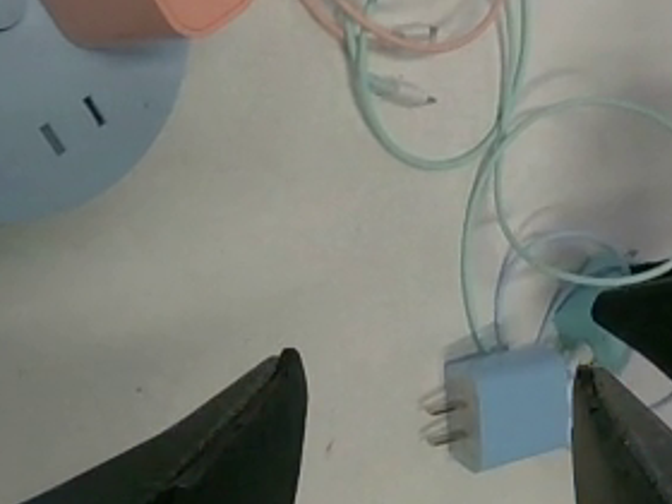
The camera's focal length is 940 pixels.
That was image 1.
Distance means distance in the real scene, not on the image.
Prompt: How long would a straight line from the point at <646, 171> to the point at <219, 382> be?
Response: That's roughly 27.0 cm.

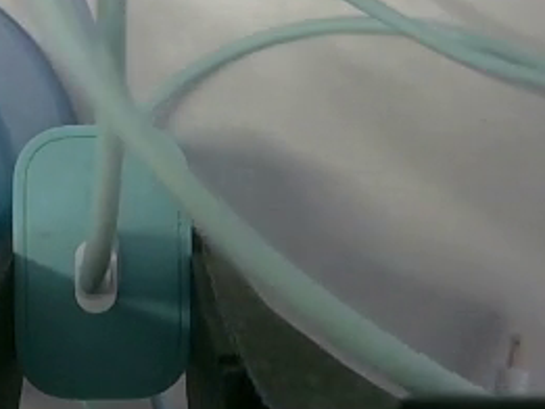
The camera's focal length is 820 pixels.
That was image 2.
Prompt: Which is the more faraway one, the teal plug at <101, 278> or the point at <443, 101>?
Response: Probably the point at <443, 101>.

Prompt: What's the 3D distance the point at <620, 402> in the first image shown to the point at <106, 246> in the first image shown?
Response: Straight line: 18.6 cm.

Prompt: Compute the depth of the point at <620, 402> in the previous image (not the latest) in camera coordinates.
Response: Approximately 12.0 cm.

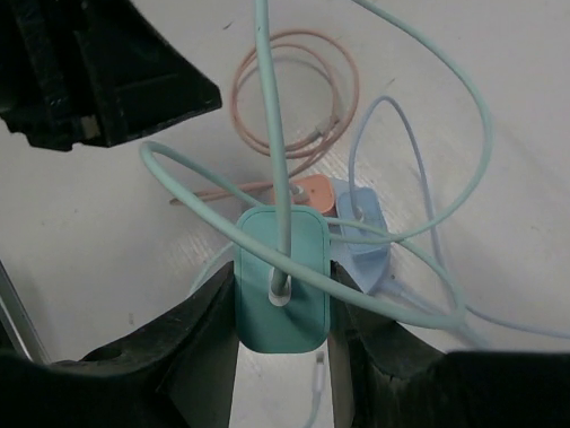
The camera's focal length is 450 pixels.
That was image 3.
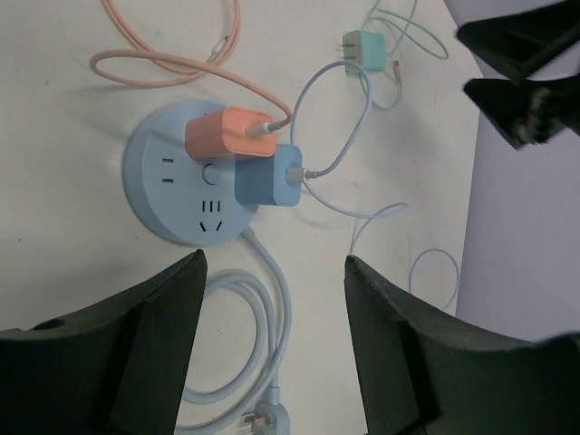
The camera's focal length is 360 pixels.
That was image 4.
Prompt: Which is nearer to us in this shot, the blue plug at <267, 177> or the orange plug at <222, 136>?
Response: The orange plug, by the look of it.

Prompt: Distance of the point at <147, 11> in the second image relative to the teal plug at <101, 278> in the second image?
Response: Around 7.4 cm, point to point.

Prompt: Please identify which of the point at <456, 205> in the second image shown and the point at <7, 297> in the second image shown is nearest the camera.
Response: The closer one is the point at <7, 297> in the second image shown.

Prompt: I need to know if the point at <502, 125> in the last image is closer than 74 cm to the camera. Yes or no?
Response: yes

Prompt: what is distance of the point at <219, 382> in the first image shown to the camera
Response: 30.5 cm.

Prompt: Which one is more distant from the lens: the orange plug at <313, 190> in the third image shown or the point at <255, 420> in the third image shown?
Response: The orange plug at <313, 190> in the third image shown is farther.

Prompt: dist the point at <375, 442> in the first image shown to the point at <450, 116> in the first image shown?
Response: Looks like 12.9 cm.

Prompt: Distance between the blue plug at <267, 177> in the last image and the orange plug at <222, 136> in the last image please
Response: I get 4.7 cm.

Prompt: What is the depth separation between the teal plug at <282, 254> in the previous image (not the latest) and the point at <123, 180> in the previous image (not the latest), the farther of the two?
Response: 30.0 cm behind.

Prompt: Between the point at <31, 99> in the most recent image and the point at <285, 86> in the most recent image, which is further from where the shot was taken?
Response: The point at <285, 86> in the most recent image, it's more distant.

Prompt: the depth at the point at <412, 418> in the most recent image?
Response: Roughly 7.1 cm from the viewpoint.

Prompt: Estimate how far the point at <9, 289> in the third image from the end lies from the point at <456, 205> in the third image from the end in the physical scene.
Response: They're about 9.3 cm apart.

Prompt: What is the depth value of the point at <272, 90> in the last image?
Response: Looks like 32.4 cm.

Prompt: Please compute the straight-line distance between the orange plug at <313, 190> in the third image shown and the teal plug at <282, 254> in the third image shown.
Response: Just about 18.7 cm.

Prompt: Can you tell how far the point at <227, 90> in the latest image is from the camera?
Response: Looks like 28.8 cm.

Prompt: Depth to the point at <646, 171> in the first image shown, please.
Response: About 47.0 cm.

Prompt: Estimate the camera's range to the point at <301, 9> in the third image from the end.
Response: That's 16.7 cm.

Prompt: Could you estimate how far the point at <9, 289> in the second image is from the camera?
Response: About 11.5 cm from the camera.

